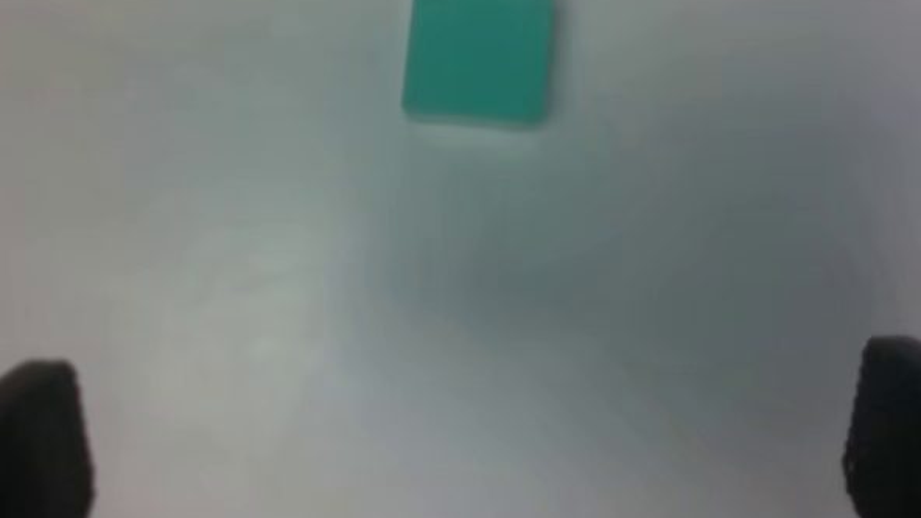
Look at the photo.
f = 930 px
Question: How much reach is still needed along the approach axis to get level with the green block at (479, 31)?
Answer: 6.6 in from the fingertips.

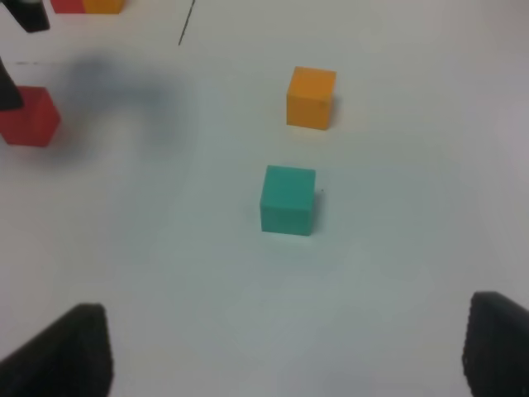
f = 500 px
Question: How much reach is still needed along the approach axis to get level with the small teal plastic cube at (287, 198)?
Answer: 10.3 in from the fingertips.

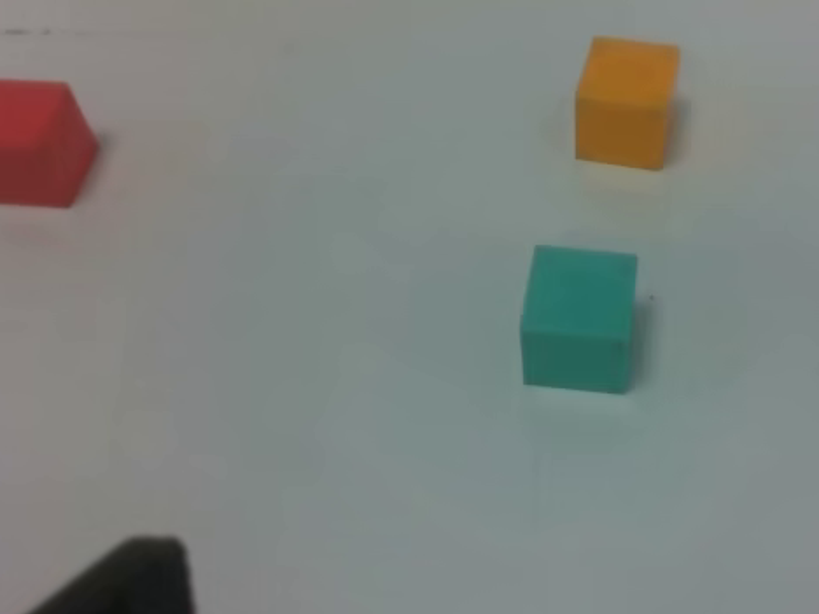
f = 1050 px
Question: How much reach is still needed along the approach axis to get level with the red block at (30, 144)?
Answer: 13.7 in from the fingertips.

